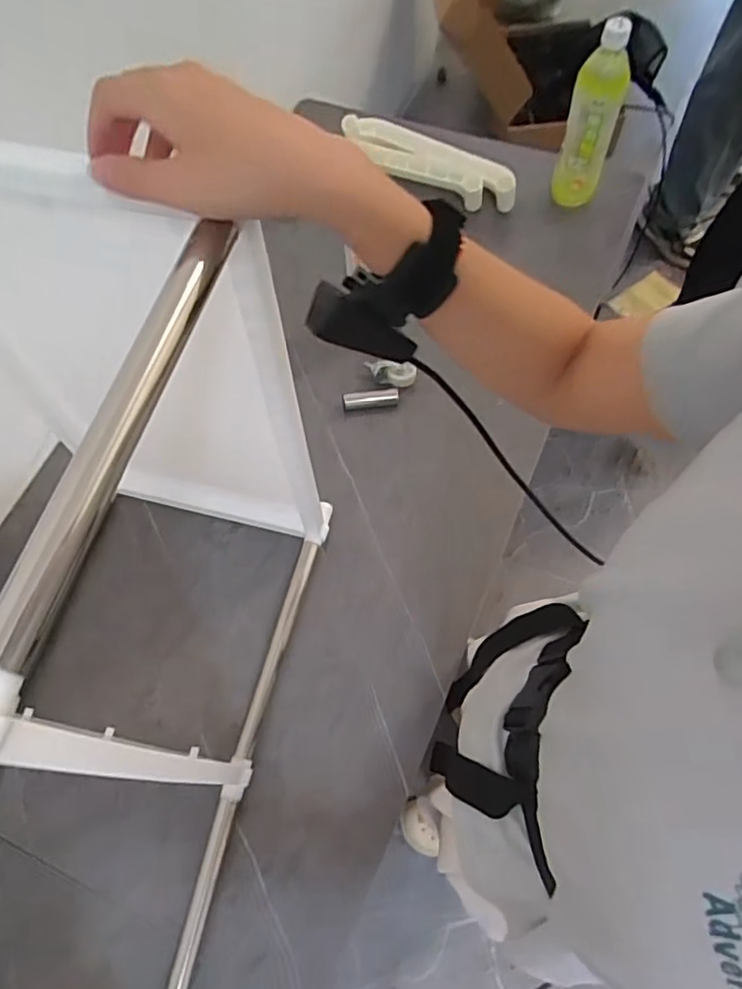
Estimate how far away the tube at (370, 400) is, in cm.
80.7
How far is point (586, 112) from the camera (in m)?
0.830
